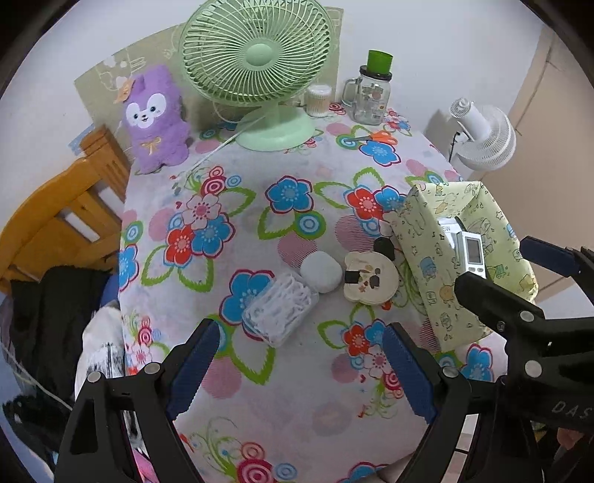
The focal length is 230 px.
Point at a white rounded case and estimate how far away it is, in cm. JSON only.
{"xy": [321, 271], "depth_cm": 28.4}
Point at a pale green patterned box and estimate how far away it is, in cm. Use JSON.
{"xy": [427, 260], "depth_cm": 24.9}
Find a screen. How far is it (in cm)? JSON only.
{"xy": [473, 253], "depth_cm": 25.6}
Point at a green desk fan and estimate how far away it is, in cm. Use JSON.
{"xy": [260, 71], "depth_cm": 22.3}
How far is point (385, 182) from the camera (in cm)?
37.4
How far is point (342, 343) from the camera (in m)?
0.263
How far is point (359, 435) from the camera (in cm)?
21.0
